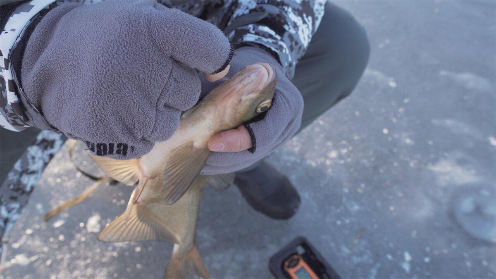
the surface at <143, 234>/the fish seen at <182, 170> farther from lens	the surface at <143, 234>
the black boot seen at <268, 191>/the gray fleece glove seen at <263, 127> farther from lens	the black boot
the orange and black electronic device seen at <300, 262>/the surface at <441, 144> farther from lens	the surface at <441, 144>
